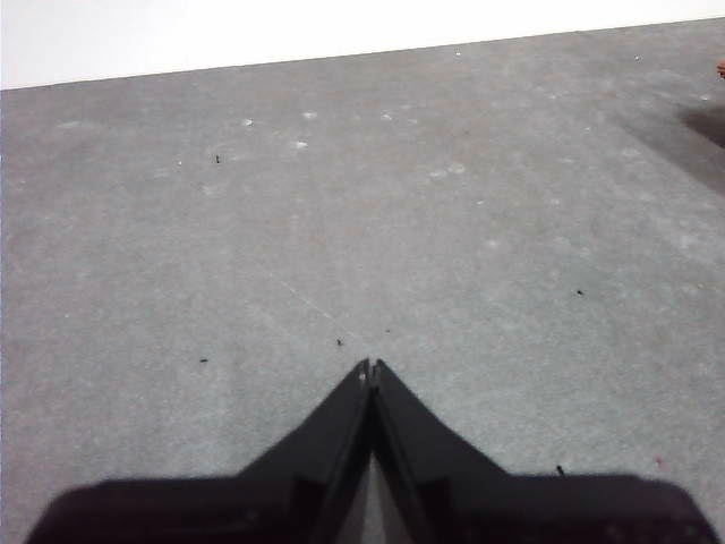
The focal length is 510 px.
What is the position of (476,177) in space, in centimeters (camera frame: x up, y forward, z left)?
(7.9, 42.5, -8.7)

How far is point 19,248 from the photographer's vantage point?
36.3 cm

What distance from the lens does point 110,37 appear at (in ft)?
2.08

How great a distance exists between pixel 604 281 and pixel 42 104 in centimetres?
61.8

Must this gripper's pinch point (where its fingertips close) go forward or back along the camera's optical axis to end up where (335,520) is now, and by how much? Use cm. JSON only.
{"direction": "back", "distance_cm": 5.0}

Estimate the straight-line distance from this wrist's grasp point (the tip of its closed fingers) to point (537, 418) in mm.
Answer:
139

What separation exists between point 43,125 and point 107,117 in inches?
2.48

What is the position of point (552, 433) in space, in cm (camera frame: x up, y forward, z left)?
(-7.3, 23.5, -8.2)

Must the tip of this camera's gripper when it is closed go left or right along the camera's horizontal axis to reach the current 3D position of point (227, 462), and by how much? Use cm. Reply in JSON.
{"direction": "left", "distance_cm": 6.3}

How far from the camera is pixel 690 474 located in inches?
8.55

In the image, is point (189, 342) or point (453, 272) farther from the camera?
point (453, 272)

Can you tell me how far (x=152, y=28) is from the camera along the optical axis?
2.091ft

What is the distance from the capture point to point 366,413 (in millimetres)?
111

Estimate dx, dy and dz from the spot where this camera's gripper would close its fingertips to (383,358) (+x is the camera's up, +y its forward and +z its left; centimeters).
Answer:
(-1.9, 14.0, -0.7)

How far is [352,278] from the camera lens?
1.072 ft

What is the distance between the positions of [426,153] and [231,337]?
0.849 ft

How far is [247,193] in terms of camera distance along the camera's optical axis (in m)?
0.41

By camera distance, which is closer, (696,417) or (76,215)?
(696,417)

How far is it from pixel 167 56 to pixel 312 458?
700 mm

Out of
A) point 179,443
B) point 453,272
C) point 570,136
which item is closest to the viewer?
point 179,443

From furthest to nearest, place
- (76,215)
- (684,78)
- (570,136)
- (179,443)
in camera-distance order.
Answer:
(684,78)
(570,136)
(76,215)
(179,443)

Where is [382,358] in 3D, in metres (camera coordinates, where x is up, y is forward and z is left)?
(-0.045, 0.272, -0.006)

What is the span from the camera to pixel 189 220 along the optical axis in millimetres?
385

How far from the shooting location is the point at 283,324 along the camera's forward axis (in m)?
0.29

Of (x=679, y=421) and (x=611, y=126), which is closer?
(x=679, y=421)

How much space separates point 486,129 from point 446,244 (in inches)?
7.76

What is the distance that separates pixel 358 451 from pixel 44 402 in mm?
221
